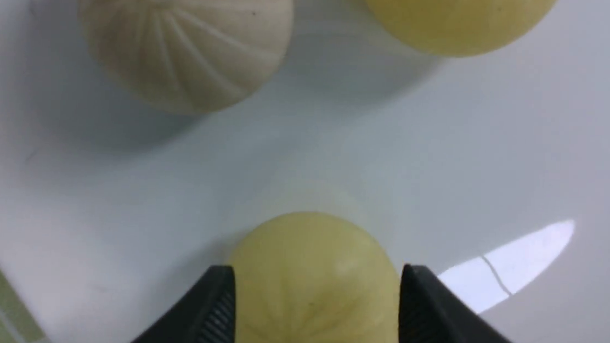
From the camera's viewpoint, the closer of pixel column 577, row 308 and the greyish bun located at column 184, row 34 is the greyish bun located at column 184, row 34.
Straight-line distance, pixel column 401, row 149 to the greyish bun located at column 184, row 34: 8.4 cm.
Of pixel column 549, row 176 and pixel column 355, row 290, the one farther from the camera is pixel column 549, row 176.
